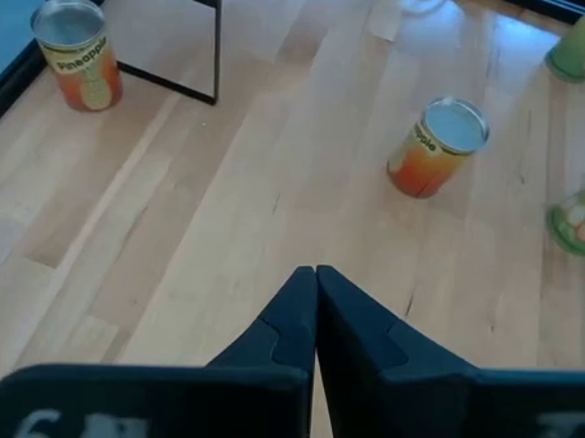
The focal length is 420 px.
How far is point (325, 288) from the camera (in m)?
0.090
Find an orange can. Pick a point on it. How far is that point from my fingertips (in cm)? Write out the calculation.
Where the fingertips would meet: pixel (310, 283), depth ≈ 11.0 cm
Orange can: pixel (446, 136), depth ≈ 40.1 cm
Ahead = object depth - fingertip depth = 40.1 - 11.0 = 29.1 cm
Right of the fingertips ≈ 15.8 cm
Down from the fingertips ≈ -9.1 cm
Distance = √(ahead² + right² + down²) = √(29.1² + 15.8² + (-9.1)²) = 34.3 cm
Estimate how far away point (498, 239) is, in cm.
47.1
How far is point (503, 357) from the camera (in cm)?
41.1
